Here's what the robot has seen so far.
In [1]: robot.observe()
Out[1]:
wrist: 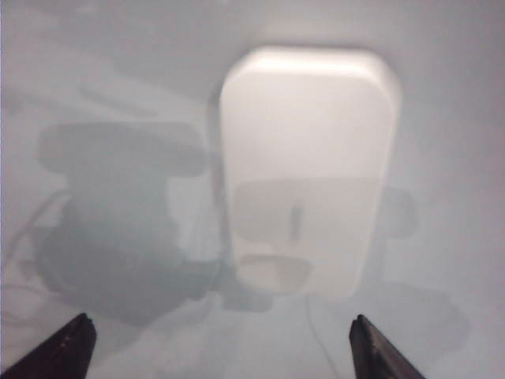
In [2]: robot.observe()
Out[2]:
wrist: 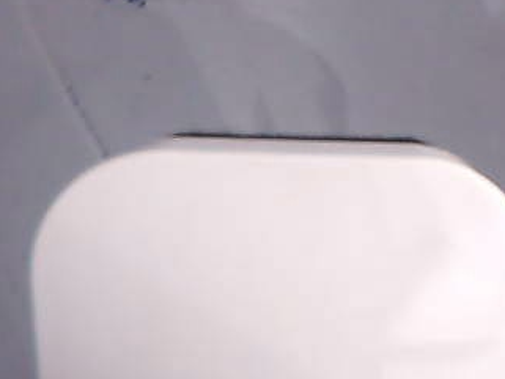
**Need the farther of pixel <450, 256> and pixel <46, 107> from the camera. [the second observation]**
Pixel <46, 107>

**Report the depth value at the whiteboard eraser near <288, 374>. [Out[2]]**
8.7 centimetres

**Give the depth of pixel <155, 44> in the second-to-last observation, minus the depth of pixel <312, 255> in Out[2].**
5.8 centimetres

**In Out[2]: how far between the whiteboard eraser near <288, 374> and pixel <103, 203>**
3.0 centimetres

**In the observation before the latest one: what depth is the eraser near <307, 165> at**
14.6 centimetres

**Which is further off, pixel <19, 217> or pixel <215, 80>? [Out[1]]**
Pixel <19, 217>

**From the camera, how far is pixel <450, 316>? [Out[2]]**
8.5 centimetres

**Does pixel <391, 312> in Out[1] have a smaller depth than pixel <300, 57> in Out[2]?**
No

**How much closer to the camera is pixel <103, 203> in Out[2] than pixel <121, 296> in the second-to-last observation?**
15.6 centimetres

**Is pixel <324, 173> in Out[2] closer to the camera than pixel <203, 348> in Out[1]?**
Yes

